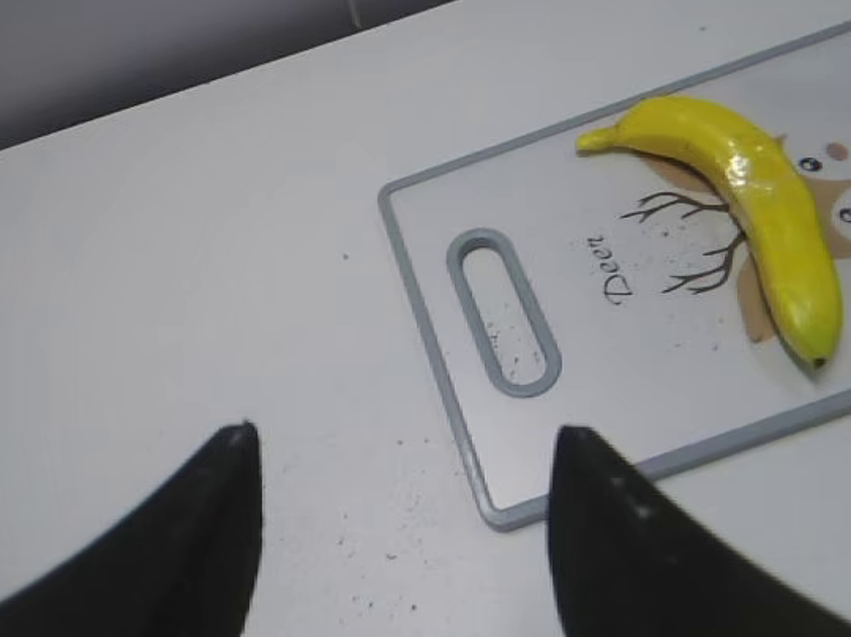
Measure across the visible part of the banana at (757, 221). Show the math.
Physical size ≈ 15.8 cm
Edge pixels: (635, 106), (841, 300)
Size in pixels = √((841 - 635)² + (300 - 106)²) = 283 px
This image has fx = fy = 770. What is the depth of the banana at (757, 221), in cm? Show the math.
Distance from the camera = focal length · physical size / size in pixels = 770 · 15.8 / 283 = 43.0 cm
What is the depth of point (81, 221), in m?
0.548
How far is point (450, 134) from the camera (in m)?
0.523
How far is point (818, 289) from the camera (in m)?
0.379
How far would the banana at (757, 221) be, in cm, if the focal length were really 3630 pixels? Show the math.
Distance from the camera = focal length · physical size / size in pixels = 3630 · 15.8 / 283 = 202.7 cm
